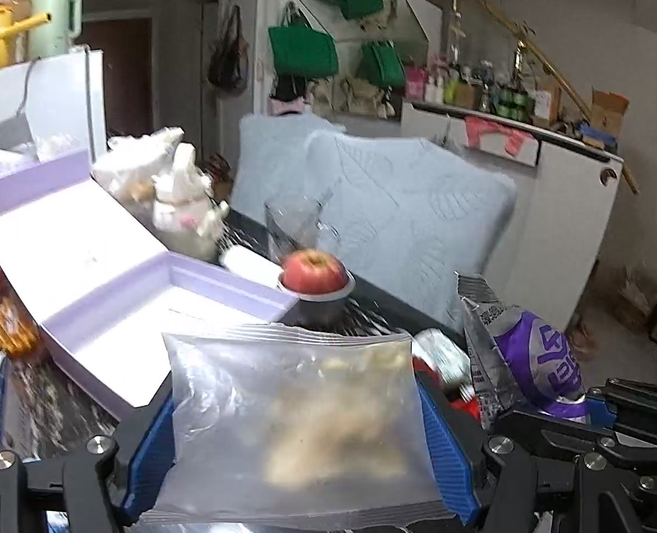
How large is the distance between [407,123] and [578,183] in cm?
94.2

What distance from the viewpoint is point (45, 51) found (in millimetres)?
657

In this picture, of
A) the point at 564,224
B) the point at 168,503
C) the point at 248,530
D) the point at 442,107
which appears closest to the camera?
the point at 168,503

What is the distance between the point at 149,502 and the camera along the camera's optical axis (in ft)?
0.207

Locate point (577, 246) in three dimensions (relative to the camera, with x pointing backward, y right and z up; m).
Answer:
(-1.326, 1.137, 0.101)

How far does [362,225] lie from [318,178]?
0.466 ft

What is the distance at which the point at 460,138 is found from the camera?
1.566 m

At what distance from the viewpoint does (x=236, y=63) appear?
203.4 cm

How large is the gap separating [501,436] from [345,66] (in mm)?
2674

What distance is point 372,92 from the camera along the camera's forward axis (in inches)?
96.75

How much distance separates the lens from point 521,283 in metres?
1.560

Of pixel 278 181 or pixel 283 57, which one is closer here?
pixel 278 181

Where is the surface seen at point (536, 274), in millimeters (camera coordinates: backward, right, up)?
(-1499, 999, -28)

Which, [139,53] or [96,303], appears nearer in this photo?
[96,303]

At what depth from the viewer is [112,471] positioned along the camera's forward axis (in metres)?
0.061

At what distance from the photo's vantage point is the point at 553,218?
137.1 cm

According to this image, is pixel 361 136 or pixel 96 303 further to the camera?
pixel 361 136

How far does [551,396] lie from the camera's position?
0.115 metres

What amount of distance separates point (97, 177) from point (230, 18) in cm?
215.6

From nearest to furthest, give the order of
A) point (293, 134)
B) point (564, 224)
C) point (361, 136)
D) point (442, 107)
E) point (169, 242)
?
point (169, 242), point (293, 134), point (564, 224), point (442, 107), point (361, 136)

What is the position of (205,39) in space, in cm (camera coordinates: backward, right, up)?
(-257.7, -104.0, 205.2)

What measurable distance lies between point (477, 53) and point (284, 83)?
46.63 inches

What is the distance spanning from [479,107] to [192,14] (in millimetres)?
2774
